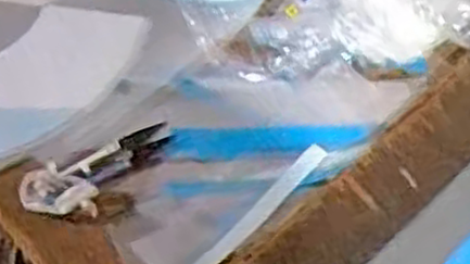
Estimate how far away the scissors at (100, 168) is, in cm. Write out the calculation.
Edge pixels: (18, 193), (170, 138)
True span parallel to the image plane: about 13.2 cm
Apparent span = sqrt((170 - 18)^2 + (193 - 138)^2) = 162 px
Focal length: about 840 px
Distance from the camera = focal length * true span / apparent span = 840 * 13.2 / 162 = 68.4 cm
